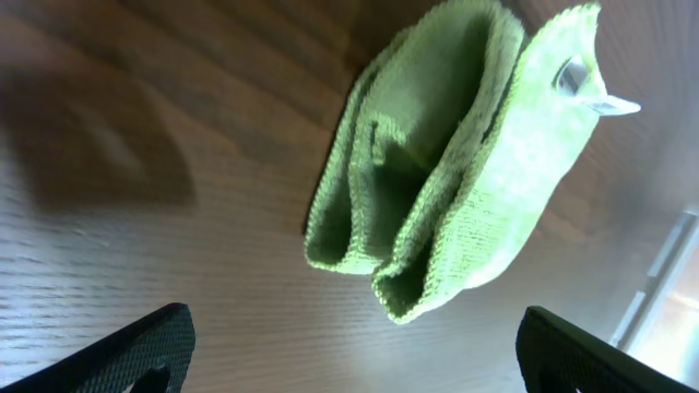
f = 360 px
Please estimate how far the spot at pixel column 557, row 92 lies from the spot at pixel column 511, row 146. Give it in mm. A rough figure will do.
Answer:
32 millimeters
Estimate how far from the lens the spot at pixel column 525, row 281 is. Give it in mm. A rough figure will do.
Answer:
344 millimeters
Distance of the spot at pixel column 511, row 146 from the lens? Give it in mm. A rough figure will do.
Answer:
129 millimeters
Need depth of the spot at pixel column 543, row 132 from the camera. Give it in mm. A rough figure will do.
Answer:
145 millimeters
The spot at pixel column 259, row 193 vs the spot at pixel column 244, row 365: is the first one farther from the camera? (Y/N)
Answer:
N
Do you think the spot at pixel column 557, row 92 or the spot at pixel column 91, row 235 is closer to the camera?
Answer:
the spot at pixel column 91, row 235
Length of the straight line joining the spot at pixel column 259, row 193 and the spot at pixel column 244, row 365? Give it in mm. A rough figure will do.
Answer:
85 millimeters
